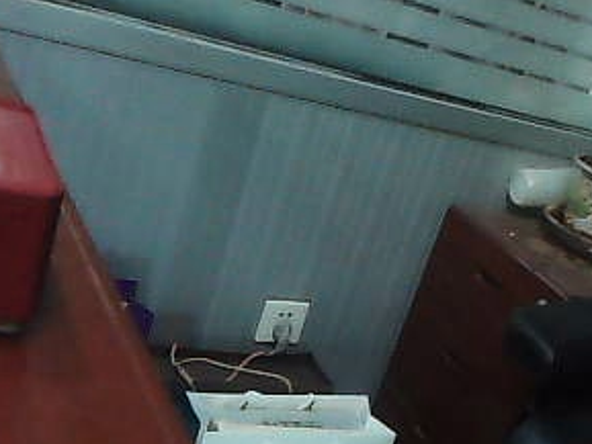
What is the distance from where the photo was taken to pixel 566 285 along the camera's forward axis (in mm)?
1360

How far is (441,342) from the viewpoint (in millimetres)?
1558

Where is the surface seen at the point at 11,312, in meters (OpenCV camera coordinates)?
(-0.160, 0.052, 0.544)

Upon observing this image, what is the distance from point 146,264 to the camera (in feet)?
4.81

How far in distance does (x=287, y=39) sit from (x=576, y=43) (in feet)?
1.74

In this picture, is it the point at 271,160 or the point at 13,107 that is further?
the point at 271,160

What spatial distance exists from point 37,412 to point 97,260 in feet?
0.68

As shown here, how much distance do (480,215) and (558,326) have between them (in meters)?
0.45

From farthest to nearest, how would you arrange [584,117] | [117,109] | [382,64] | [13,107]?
[584,117], [382,64], [117,109], [13,107]

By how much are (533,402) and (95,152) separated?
0.70 m

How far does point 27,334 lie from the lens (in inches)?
22.39

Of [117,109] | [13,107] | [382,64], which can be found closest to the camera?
[13,107]

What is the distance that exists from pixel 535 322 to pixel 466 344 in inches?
14.82

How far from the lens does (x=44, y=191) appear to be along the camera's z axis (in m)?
0.52

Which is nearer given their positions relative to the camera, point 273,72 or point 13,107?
point 13,107

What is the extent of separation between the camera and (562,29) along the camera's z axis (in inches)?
62.74

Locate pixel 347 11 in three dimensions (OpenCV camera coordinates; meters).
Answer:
(0.080, -0.323, 1.455)

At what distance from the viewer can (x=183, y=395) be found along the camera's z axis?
144.9 cm

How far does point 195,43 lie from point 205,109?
96 millimetres

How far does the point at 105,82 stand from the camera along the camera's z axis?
1338 mm

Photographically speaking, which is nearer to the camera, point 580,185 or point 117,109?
point 117,109

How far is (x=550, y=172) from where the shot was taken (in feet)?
5.38

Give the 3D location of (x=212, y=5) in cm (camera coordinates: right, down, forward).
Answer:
(-11.8, -31.0, 138.4)
